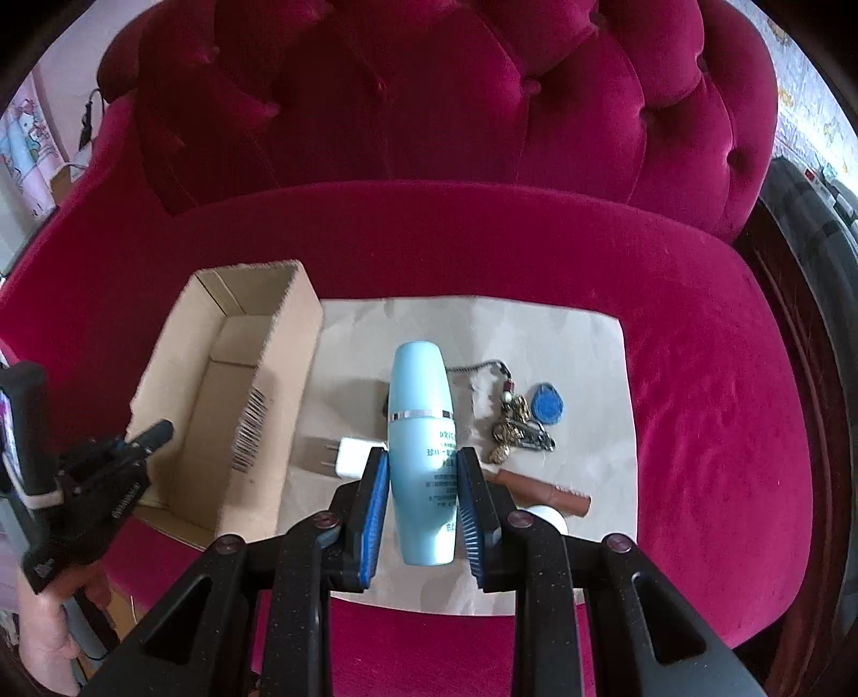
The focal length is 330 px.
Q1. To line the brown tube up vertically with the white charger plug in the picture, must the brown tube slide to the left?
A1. Yes

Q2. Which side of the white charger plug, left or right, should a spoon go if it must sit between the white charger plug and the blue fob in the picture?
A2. Right

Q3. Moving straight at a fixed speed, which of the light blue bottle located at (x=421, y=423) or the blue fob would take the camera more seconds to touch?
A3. The blue fob

